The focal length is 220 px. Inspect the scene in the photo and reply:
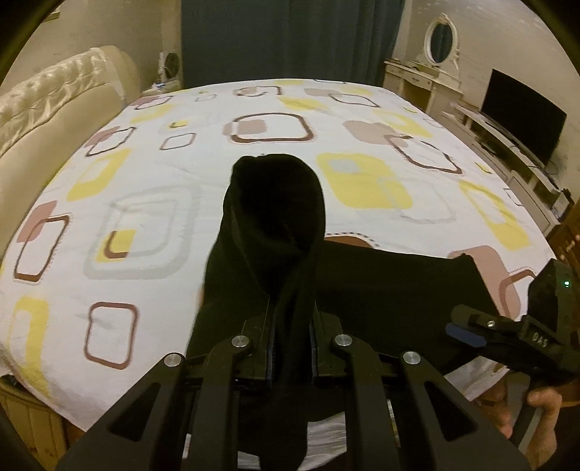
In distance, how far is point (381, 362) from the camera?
7.0 centimetres

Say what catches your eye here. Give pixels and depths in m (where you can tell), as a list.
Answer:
- cream tufted headboard (47, 105)
- TV (522, 108)
- dressing table (431, 79): 1.435 m
- bed (152, 180): 0.422 m

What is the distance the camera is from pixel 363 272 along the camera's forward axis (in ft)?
0.855

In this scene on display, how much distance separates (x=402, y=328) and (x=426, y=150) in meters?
0.613

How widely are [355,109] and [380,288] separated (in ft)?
2.700

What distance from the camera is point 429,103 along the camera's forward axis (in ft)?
5.311

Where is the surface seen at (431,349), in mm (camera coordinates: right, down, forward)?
(161, 126, 196)

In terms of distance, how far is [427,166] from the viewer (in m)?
0.505

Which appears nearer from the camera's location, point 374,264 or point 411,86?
point 374,264

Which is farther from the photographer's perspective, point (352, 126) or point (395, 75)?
point (395, 75)

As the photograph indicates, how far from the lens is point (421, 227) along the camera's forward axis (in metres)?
0.356

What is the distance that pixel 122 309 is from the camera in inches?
9.15

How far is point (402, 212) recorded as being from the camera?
14.90 inches

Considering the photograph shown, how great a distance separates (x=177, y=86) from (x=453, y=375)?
2382mm

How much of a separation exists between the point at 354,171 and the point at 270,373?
460 mm

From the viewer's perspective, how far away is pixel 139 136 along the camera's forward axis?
60.9 cm

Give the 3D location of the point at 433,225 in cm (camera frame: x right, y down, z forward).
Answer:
(26.8, -2.7, 35.9)

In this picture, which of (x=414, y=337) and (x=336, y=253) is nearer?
(x=414, y=337)
